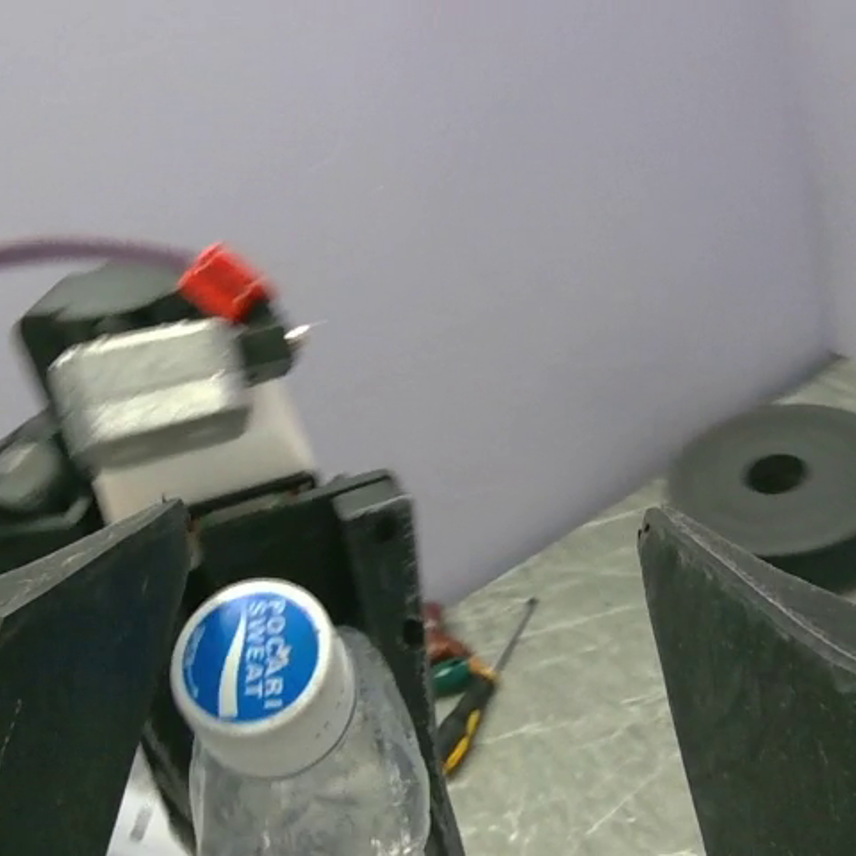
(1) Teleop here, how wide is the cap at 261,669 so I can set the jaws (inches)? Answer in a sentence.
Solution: The physical width of the cap at 261,669 comes out to 1.2 in.
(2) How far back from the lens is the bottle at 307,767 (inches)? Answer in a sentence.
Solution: The picture puts the bottle at 307,767 at a depth of 5.7 in.
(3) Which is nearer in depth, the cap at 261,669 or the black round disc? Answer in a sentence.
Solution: Between the cap at 261,669 and the black round disc, the one more in the foreground is the cap.
